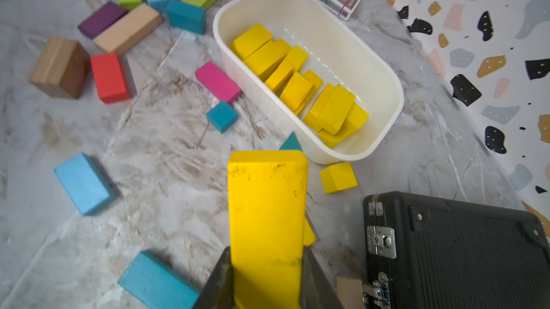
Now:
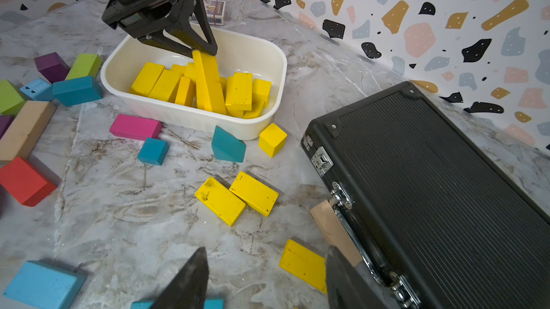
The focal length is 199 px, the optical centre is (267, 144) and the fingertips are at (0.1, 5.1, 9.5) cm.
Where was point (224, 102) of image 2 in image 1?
[307, 107]
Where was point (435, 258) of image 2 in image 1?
out of view
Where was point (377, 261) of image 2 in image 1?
out of view
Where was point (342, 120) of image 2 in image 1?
[433, 215]
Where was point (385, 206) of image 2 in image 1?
out of view
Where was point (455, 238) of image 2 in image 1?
out of view
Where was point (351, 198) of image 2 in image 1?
[394, 307]
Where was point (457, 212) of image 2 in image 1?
out of view
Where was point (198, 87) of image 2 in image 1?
[292, 78]
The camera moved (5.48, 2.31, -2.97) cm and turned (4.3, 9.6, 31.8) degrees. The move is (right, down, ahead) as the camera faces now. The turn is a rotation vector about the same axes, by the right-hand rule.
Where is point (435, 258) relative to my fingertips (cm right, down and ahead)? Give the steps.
In image 1: out of view, so can't triangulate
Estimated depth: about 20.1 cm
Right of the camera: about 17.0 cm
Down from the camera: about 10.8 cm
From the fingertips = (right, down, depth) - fingertips = (17.0, 10.8, 20.1) - (0.1, 5.1, 9.5) = (16.9, 5.7, 10.6) cm
Between the fingers? no
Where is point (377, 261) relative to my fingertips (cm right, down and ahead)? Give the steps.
In image 1: out of view, so can't triangulate
Estimated depth: about 23.0 cm
Right of the camera: about 12.8 cm
Down from the camera: about 12.6 cm
From the fingertips = (right, down, depth) - fingertips = (12.8, 12.6, 23.0) - (0.1, 5.1, 9.5) = (12.7, 7.5, 13.5) cm
Between the fingers? no
